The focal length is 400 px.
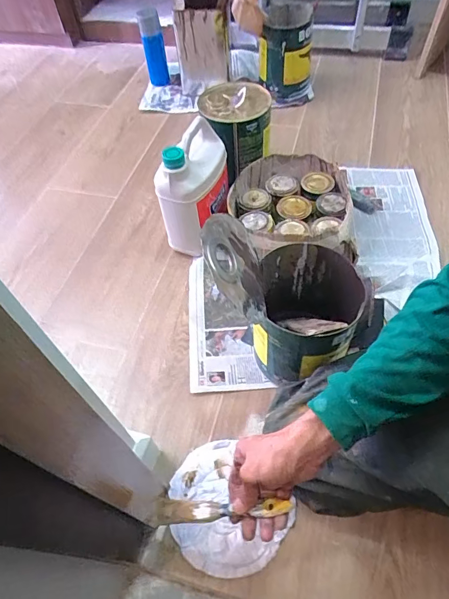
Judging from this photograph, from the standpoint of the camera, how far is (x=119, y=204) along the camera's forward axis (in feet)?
3.45

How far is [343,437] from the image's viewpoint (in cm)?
40.9

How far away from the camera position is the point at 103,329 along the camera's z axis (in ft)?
2.69

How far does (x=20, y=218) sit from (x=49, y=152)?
10.73 inches

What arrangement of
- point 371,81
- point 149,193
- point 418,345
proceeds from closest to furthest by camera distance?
1. point 418,345
2. point 149,193
3. point 371,81

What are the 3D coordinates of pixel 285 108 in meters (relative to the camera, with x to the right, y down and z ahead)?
(0.193, -0.603, 1.272)

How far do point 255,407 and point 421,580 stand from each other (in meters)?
0.33

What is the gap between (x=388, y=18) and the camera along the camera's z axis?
147.9cm

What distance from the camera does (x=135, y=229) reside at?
98.3 cm

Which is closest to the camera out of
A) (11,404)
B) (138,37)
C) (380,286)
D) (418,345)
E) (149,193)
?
(11,404)

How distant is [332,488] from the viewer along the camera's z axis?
1.707ft

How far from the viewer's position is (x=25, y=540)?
29.5 centimetres

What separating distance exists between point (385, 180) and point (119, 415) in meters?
0.85

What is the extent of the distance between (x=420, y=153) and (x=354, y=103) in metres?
0.32

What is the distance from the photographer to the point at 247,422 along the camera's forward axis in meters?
0.69

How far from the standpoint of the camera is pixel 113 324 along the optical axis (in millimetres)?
833

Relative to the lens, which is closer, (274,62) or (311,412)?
(311,412)

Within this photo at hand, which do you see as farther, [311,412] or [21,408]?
[311,412]

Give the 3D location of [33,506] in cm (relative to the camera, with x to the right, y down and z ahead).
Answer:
(-13.5, 14.7, 28.5)

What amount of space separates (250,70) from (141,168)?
25.27 inches

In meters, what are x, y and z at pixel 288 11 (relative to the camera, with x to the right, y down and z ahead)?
(0.201, -0.912, 1.273)

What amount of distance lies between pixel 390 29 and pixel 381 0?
0.10 metres

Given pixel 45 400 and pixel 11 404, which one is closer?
pixel 11 404
